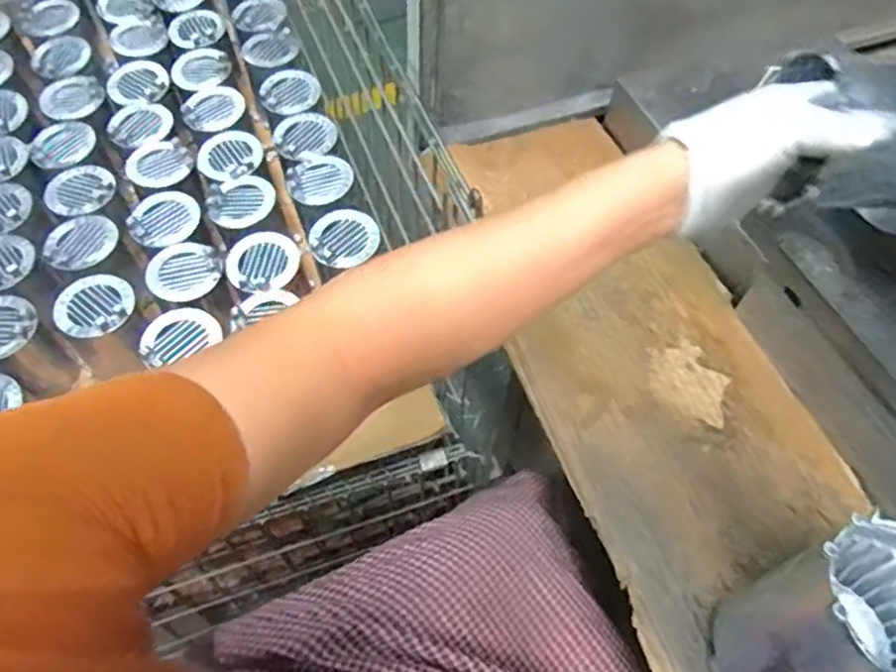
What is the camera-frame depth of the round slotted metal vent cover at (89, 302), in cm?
77.4
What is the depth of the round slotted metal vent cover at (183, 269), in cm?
81.3
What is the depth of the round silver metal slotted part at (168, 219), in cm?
84.6
